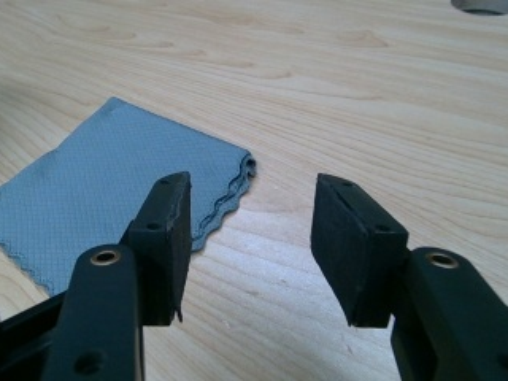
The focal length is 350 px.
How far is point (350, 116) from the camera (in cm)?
21.0
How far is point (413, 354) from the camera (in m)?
0.06
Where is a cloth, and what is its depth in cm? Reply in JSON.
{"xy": [62, 210], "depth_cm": 19.5}
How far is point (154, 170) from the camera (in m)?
0.20
